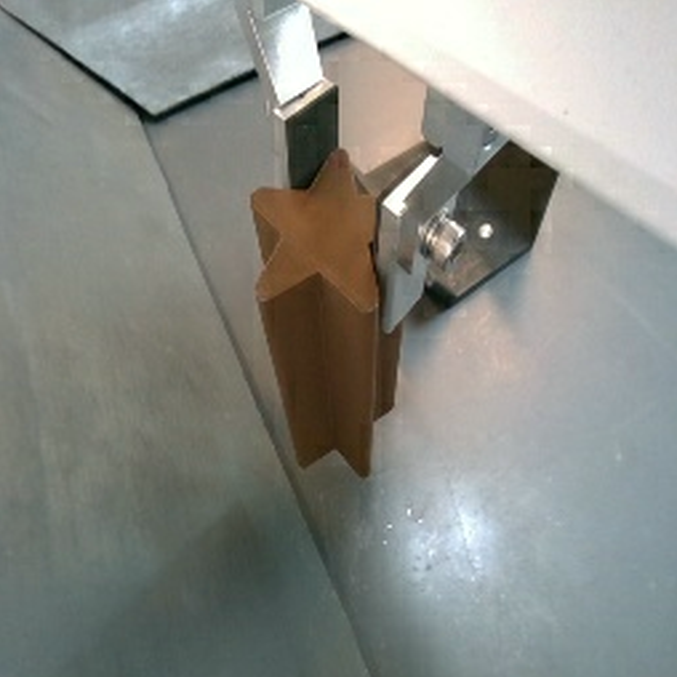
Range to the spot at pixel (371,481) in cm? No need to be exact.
around 25 centimetres

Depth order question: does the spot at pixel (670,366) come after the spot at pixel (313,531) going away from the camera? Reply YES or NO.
YES

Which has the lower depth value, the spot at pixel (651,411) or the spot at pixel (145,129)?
the spot at pixel (651,411)

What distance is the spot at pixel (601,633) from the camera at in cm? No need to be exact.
around 21 centimetres

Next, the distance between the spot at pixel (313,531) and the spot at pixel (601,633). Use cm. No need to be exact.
around 15 centimetres

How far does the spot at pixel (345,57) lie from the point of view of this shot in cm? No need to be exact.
around 45 centimetres

